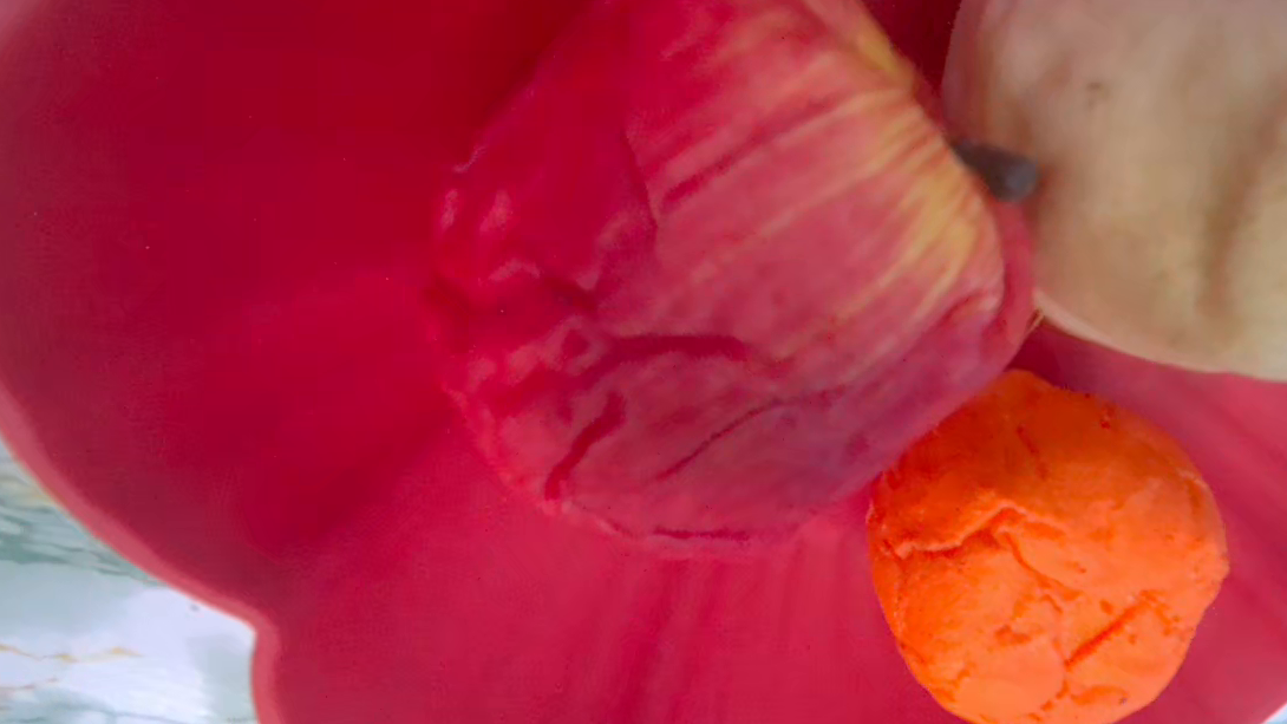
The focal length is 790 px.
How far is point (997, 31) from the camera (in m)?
0.09
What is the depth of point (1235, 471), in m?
0.19
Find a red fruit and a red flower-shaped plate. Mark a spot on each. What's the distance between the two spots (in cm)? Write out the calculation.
Red fruit: pixel (731, 263), depth ≈ 7.5 cm
Red flower-shaped plate: pixel (227, 67), depth ≈ 7.7 cm
Offset across the image ≈ 5.3 cm
Depth offset = 7.7 - 7.5 = 0.2 cm
Straight-line distance = √(offset across the image² + depth offset²) = √(5.3² + 0.2²) = 5.3 cm
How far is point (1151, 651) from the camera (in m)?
0.15
